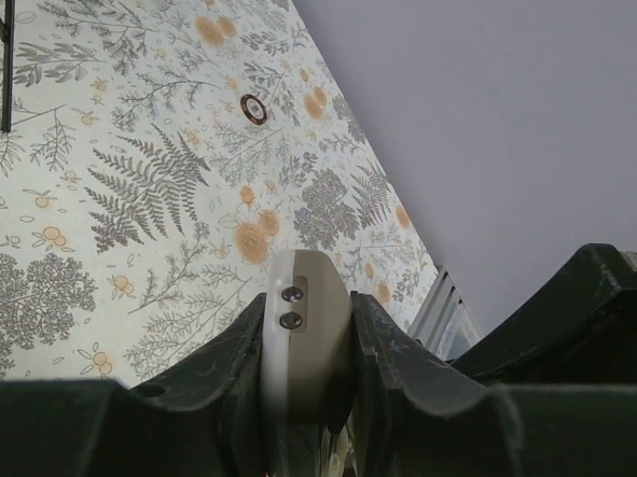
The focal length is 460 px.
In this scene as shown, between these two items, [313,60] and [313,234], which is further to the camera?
[313,60]

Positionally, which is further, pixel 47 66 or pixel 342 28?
pixel 342 28

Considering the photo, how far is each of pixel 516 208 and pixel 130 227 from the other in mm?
592

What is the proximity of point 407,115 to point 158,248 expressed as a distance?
0.504 metres

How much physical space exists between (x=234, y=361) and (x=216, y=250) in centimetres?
36.3

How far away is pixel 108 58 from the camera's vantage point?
42.4 cm

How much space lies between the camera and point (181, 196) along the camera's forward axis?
1.429ft

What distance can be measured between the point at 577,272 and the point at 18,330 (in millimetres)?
315

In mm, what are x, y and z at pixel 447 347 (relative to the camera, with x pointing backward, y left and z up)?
(-740, -208, -176)

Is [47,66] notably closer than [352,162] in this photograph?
Yes

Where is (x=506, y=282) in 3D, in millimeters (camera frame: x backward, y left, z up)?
(-796, -325, -77)

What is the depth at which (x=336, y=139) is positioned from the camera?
699 millimetres

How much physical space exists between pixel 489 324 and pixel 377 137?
39.7 cm

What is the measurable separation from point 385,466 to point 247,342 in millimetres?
42

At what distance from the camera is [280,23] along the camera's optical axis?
2.266 ft

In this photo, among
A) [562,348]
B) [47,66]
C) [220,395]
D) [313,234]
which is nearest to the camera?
[220,395]

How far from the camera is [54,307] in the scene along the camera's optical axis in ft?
1.037

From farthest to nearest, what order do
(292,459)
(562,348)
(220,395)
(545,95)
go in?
(545,95)
(562,348)
(292,459)
(220,395)

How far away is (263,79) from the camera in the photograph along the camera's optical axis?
606mm

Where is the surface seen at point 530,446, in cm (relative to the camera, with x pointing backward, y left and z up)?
(-3.1, -1.5, -1.4)

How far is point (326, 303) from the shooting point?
0.111 m

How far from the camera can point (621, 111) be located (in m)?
0.622

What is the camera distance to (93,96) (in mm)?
398
